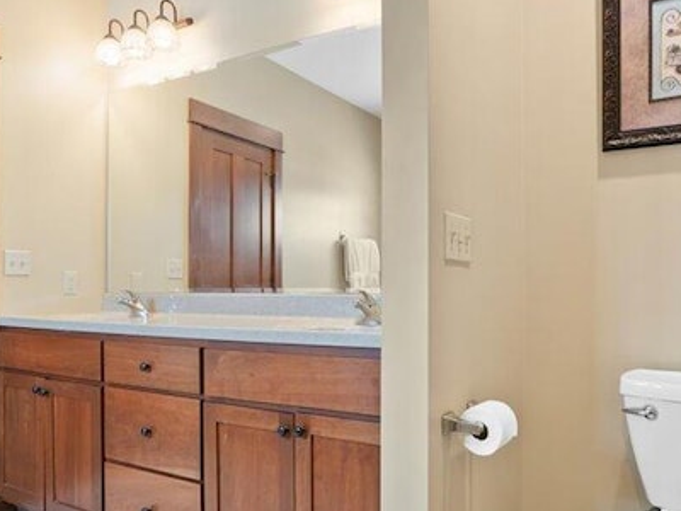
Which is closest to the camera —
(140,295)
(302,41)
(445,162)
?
(445,162)

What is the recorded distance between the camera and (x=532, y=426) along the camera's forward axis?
5.66ft

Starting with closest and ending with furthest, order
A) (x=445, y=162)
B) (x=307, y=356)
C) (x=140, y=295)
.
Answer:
1. (x=445, y=162)
2. (x=307, y=356)
3. (x=140, y=295)

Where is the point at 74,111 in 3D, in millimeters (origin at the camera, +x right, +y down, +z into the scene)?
(-1211, -652, 2762)

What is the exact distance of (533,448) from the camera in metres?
1.72

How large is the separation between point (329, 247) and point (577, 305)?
0.92 metres

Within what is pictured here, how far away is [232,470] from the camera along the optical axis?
167 centimetres

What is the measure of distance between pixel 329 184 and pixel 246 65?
671 millimetres

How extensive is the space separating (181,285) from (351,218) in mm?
915

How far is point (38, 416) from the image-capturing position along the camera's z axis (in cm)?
224

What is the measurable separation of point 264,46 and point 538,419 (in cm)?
175

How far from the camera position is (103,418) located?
2024 mm

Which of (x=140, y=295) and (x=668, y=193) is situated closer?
(x=668, y=193)

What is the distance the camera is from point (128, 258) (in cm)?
278

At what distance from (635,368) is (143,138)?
7.53ft

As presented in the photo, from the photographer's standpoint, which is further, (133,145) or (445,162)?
(133,145)

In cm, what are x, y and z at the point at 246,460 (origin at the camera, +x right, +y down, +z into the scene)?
(-27, 59, 164)

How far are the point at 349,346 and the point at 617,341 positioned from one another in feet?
2.57

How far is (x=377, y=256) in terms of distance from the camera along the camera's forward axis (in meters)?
2.08

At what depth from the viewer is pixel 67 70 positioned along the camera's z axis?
8.98 feet

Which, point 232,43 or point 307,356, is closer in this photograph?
point 307,356

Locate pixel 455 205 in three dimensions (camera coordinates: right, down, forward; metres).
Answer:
(0.26, -0.11, 1.31)

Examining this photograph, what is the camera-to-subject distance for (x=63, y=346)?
216 cm
